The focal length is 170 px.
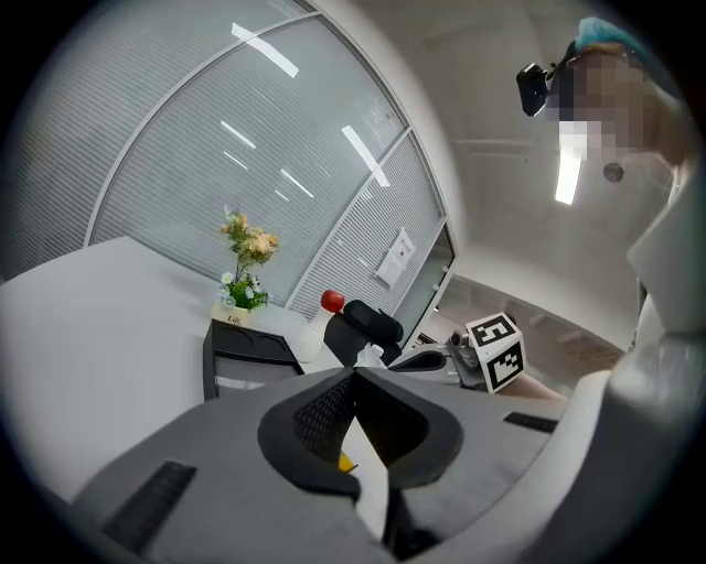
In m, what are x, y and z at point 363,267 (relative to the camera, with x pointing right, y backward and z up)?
(0.062, -1.259, 0.122)

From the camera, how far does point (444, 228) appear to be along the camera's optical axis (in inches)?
76.70

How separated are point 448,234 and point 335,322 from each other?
6.312 feet

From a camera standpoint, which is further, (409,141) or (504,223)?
(504,223)

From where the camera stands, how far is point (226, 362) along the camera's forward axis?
9.90 inches

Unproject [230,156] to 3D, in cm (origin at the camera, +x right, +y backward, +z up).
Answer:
(-55.7, -52.9, 56.3)

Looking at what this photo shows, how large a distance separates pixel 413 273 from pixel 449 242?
0.97m

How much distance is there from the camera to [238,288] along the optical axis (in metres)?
0.43

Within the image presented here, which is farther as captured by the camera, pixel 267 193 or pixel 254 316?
pixel 267 193

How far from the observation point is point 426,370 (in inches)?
8.04

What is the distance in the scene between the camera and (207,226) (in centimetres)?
58.3

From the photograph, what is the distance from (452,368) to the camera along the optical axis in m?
0.20

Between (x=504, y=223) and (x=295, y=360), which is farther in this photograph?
(x=504, y=223)

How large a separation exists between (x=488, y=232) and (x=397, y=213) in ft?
7.35

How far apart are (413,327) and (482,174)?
255.8cm

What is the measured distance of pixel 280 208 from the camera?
763 millimetres

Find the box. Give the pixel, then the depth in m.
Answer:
(248,346), 0.324 m

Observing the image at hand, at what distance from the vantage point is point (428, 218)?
1.60 meters
